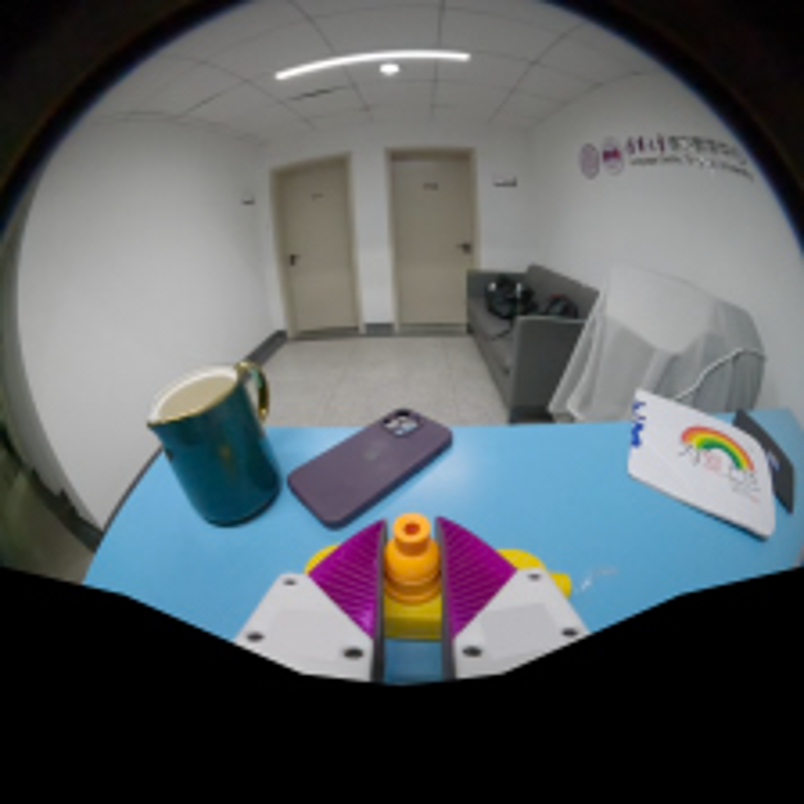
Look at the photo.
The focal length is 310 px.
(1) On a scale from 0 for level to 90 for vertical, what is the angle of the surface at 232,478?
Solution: 85 degrees
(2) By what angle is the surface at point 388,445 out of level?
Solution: 0 degrees
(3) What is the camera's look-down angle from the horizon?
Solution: 31 degrees
